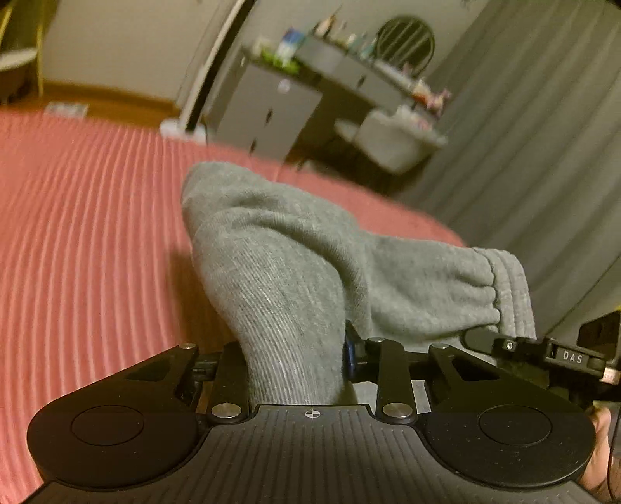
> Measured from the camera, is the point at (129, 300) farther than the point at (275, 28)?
no
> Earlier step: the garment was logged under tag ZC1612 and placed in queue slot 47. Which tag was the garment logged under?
The garment was logged under tag ZC1612.
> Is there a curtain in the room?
Yes, on the right.
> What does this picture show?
A black gripper is holding grey knit fabric over a pink ribbed surface in a room with a curtain and a desk or dresser.
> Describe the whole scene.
A black two-jawed gripper holds a bunched piece of grey knit fabric above a pink ribbed surface that looks like a bed cover. Behind it are a grey desk or dresser with small items and a round mirror on top, a light-coloured chair, and a long grey curtain. A black device marked DAS is at the right edge, with part of a hand below it.
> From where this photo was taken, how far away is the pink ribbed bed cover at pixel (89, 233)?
about 21.3 cm
